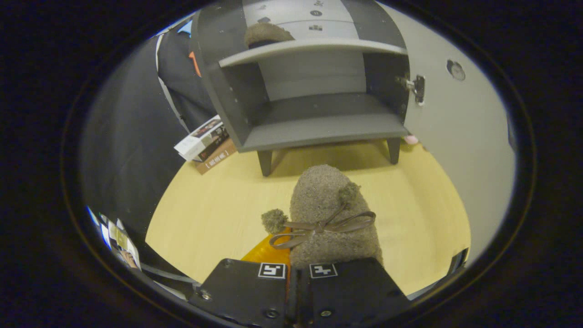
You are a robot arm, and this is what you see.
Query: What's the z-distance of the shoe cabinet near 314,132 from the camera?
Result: 26.6 cm.
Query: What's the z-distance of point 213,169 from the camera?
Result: 48.3 cm.
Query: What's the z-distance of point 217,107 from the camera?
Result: 22.3 cm.
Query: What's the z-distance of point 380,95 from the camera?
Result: 30.1 cm.
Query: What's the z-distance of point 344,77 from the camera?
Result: 35.8 cm.
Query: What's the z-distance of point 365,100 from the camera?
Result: 33.6 cm.
